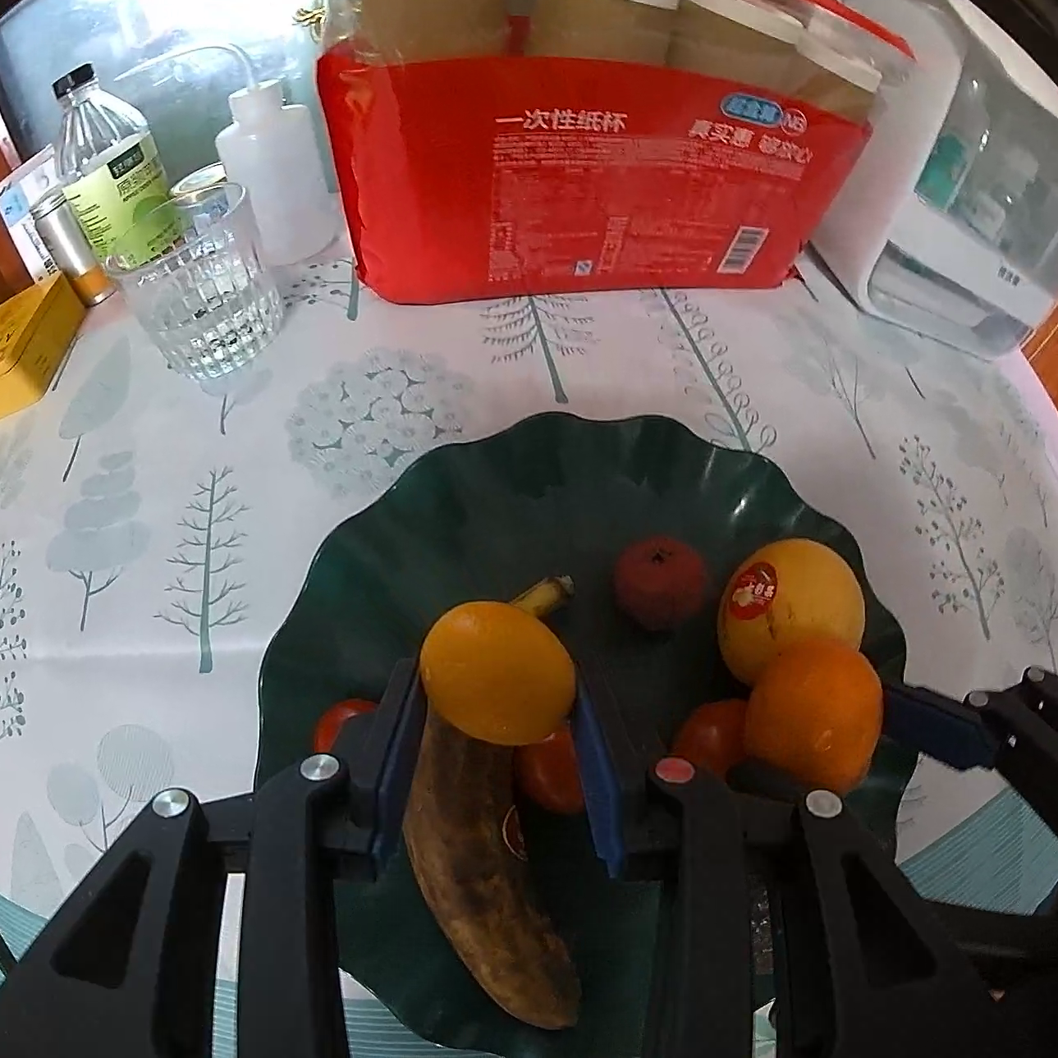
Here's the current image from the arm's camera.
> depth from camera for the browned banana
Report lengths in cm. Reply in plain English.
I'd estimate 11.6 cm.
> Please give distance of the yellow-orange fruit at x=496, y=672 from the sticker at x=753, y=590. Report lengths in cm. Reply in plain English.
I'd say 9.6 cm.
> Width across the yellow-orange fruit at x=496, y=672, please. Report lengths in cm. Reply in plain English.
The yellow-orange fruit at x=496, y=672: about 3.4 cm.
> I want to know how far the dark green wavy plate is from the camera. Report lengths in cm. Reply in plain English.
18.7 cm.
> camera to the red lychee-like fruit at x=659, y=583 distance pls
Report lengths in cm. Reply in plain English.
The red lychee-like fruit at x=659, y=583 sits about 15.9 cm away.
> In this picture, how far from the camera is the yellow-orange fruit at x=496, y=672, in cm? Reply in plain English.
The camera is 10.5 cm from the yellow-orange fruit at x=496, y=672.
